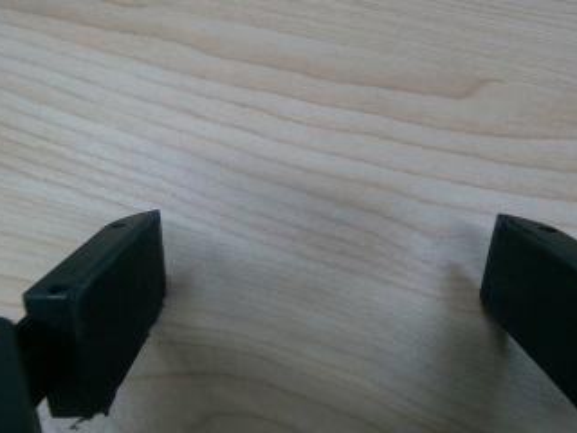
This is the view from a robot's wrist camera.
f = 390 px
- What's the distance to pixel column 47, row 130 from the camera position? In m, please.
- approx. 0.126 meters
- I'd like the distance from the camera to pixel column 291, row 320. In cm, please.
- approx. 9.9 centimeters
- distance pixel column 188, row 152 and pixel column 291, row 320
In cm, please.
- approx. 6.1 centimeters
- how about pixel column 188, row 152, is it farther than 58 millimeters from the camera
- yes
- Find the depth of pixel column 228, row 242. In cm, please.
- approx. 10.8 centimeters
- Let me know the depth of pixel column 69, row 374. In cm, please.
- approx. 6.0 centimeters
